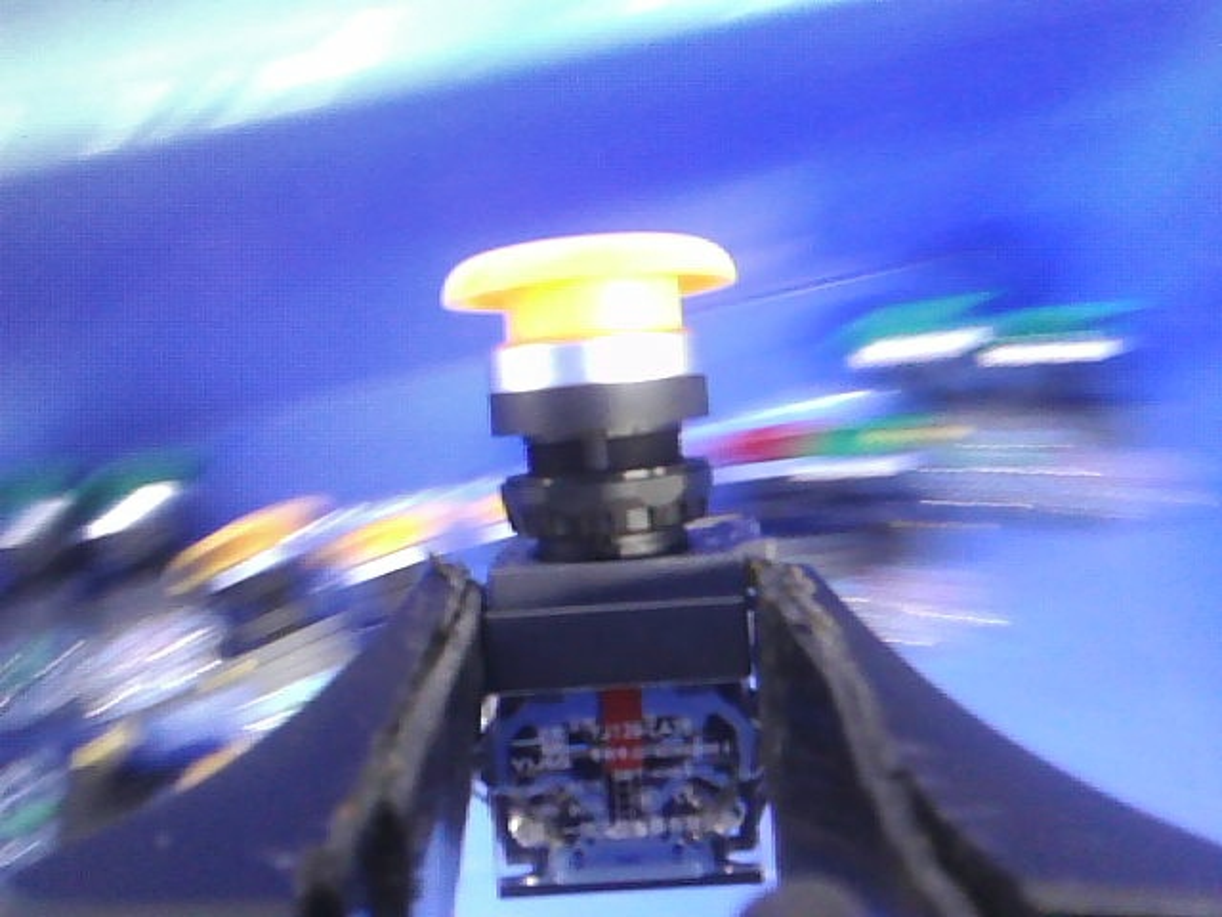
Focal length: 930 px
Exceeds 2.6 cm in width: the yellow button seen at 569,287? Yes or no? no
real length of the yellow button seen at 569,287? 3.9 cm or so.
